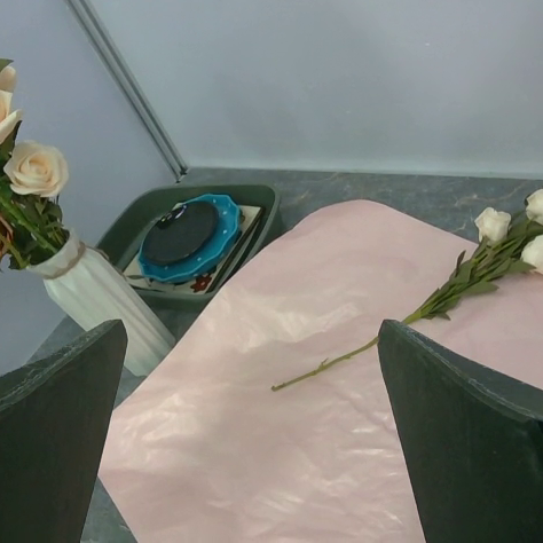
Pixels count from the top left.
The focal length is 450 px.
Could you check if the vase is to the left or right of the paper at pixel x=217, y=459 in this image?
Left
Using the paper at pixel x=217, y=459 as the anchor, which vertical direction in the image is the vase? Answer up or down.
Up
